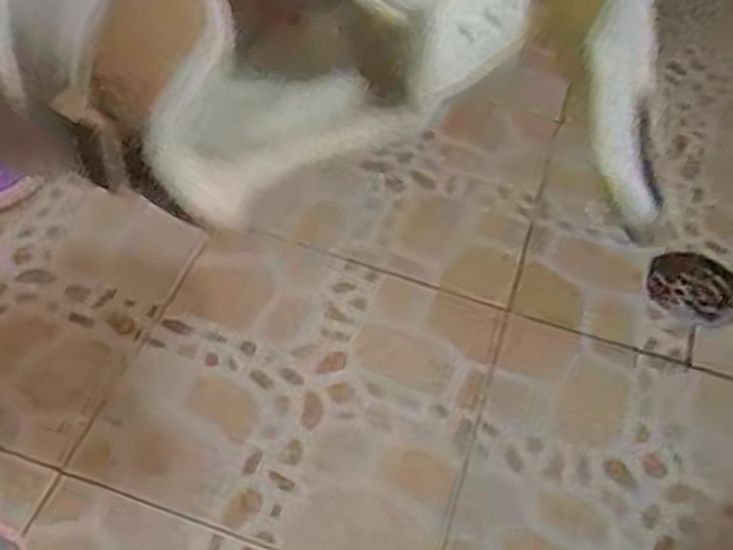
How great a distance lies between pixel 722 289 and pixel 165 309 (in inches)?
20.56

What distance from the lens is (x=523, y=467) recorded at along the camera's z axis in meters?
0.70

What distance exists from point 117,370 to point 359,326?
0.707 ft

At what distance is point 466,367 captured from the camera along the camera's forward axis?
0.75 meters

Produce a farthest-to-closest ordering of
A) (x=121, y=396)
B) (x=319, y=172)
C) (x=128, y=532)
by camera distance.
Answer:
(x=319, y=172)
(x=121, y=396)
(x=128, y=532)

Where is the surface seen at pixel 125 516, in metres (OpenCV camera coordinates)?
(-0.182, 0.182, 0.638)

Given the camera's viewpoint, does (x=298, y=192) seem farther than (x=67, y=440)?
Yes

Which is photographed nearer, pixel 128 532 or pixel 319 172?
pixel 128 532

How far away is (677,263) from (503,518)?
1.055 feet

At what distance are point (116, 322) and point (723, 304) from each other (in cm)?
56.2

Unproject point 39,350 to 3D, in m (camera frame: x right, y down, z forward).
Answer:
(-0.283, 0.065, 0.726)

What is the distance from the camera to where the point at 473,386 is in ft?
2.43

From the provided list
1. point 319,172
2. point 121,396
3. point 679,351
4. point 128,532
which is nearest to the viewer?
point 128,532

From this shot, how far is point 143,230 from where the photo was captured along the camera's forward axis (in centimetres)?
81.3

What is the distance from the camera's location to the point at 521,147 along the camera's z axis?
91.6 centimetres

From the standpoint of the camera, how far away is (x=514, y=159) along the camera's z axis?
0.93 metres

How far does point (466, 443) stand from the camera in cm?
70.8

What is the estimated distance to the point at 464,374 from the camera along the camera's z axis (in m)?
0.75

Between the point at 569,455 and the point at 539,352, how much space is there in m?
0.10

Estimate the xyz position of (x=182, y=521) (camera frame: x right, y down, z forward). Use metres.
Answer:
(-0.139, 0.186, 0.640)

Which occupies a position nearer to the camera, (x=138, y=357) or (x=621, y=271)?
(x=138, y=357)

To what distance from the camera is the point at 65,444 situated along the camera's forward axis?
0.67 m

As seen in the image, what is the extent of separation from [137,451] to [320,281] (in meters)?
0.23
